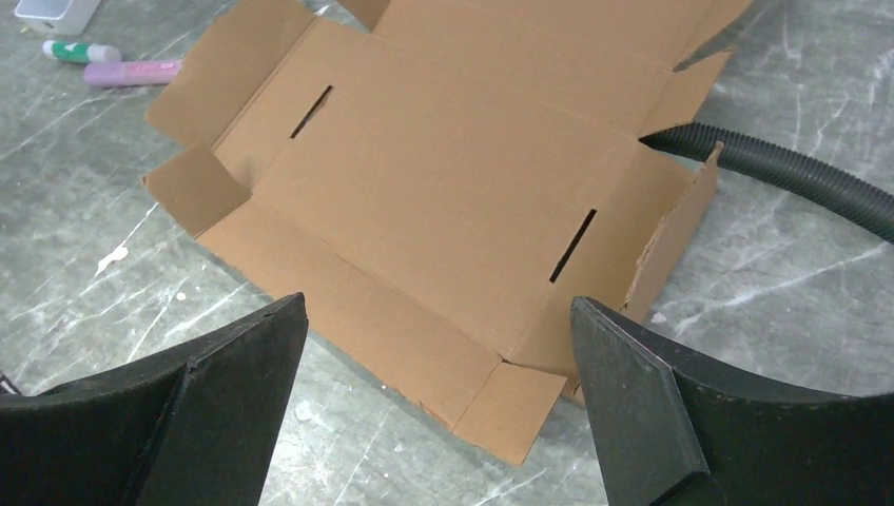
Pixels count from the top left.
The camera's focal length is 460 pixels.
Of the black ribbed hose near (861,202) and the box near (418,176), which do my fingertips lie closer to?
box

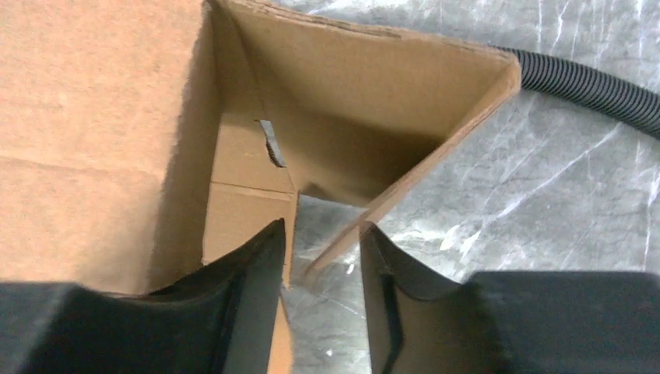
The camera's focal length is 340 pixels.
Of the ribbed black hose near (556,77) and the box near (127,213), which do my fingertips lie closer to?
box

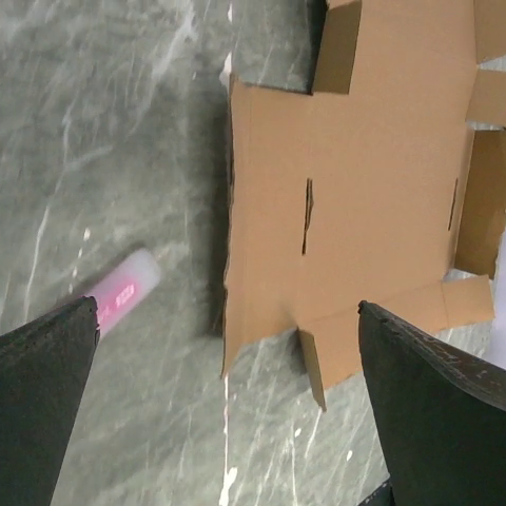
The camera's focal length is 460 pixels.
Of the box near (371,178) and the pink marker near (119,292), which do my fingertips lie closer to?
pink marker

